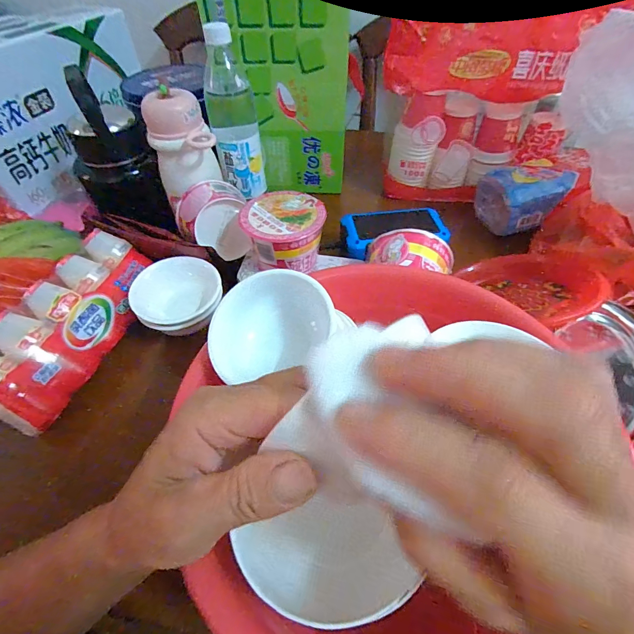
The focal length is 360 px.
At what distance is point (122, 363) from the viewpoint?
15.82 inches

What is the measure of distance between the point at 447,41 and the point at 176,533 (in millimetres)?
586

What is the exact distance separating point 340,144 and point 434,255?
289 mm

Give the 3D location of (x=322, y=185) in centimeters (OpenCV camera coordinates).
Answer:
(0.9, -22.5, 61.5)

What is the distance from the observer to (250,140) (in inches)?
20.00

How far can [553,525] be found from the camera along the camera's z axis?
9.0 cm

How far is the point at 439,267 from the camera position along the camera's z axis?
39.0cm

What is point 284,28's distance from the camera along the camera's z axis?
1.494 ft

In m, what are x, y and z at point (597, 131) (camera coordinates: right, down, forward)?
(0.300, -0.199, 0.384)

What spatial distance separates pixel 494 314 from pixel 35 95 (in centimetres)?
69.8

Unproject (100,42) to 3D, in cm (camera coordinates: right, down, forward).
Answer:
(-36.7, -46.6, 60.9)

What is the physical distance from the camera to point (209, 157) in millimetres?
483

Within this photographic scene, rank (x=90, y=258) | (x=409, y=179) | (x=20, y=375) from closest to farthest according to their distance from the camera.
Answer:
(x=20, y=375)
(x=90, y=258)
(x=409, y=179)

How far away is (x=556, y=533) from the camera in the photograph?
0.090 meters

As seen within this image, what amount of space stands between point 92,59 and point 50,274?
452 millimetres

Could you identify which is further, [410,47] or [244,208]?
[410,47]

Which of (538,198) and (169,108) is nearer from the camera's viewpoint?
(169,108)

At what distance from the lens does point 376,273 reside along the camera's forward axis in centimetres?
35.2

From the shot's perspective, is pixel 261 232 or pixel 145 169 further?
pixel 145 169

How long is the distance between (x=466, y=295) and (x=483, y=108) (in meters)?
0.380

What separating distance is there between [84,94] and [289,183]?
0.975 feet

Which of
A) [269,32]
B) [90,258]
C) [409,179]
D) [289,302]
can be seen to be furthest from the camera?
[409,179]

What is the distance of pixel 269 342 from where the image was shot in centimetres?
27.0
